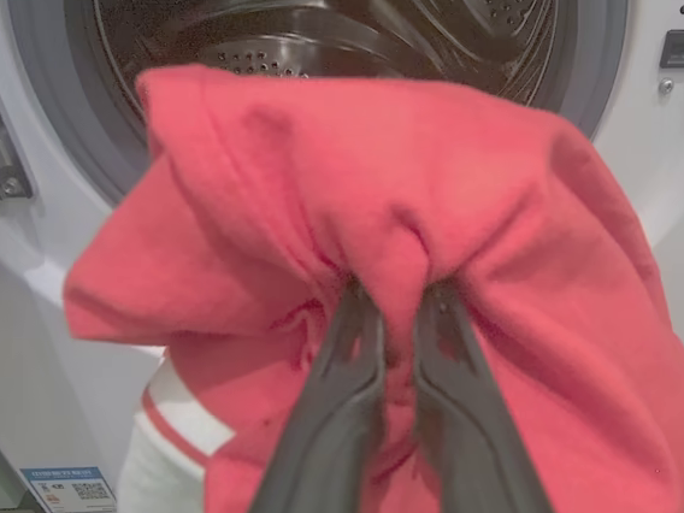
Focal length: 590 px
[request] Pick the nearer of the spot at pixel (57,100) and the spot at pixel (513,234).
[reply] the spot at pixel (513,234)
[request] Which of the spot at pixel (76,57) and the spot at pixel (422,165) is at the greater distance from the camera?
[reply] the spot at pixel (76,57)
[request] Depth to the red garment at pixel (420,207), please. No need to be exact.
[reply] 0.09 m
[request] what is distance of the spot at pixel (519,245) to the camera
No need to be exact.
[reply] 0.10 m
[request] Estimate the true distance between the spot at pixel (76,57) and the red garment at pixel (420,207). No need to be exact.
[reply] 0.31 m
